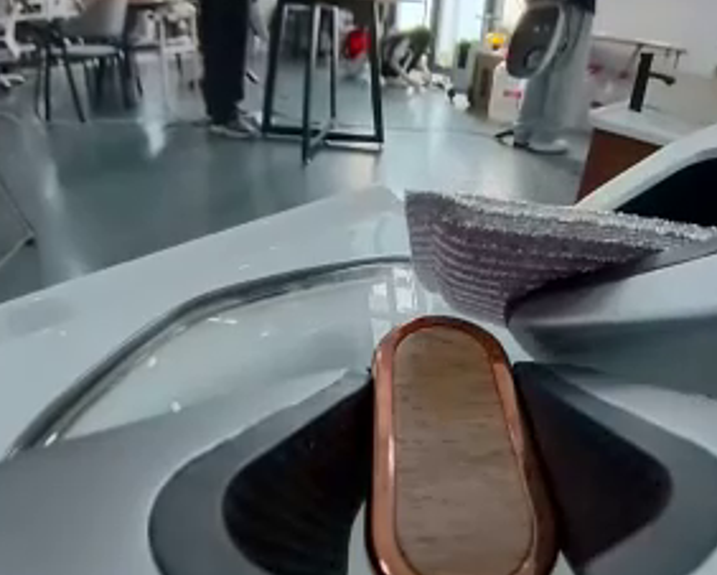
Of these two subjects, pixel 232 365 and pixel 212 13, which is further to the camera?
pixel 212 13

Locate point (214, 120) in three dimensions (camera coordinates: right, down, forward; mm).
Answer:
(-825, -868, 1976)

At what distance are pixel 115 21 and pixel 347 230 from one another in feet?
8.599

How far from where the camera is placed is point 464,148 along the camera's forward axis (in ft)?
6.375

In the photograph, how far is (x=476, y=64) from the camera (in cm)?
263.0

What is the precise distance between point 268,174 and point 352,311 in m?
1.485

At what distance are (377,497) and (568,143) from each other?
94.71 inches

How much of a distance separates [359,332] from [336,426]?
114 mm

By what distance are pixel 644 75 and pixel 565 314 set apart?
1134 mm

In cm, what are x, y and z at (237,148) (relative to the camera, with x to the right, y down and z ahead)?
(-61.1, -64.7, 180.5)

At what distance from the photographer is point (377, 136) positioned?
1.855m

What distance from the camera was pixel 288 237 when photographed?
0.877 feet

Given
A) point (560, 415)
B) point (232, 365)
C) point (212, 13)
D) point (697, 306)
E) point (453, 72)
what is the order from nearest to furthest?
point (697, 306) < point (560, 415) < point (232, 365) < point (212, 13) < point (453, 72)

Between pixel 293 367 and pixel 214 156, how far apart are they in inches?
69.44

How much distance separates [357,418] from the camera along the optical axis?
0.347 ft

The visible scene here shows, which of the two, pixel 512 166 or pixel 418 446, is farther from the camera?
pixel 512 166

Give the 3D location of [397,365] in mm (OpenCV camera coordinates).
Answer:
(10, 22, 109)

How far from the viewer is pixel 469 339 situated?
11.2 centimetres

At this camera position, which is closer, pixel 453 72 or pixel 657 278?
pixel 657 278

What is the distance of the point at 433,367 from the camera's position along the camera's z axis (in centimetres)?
10.8

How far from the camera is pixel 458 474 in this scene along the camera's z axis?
0.086 meters

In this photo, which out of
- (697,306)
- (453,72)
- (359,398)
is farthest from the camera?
(453,72)

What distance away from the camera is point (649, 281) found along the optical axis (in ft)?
0.253
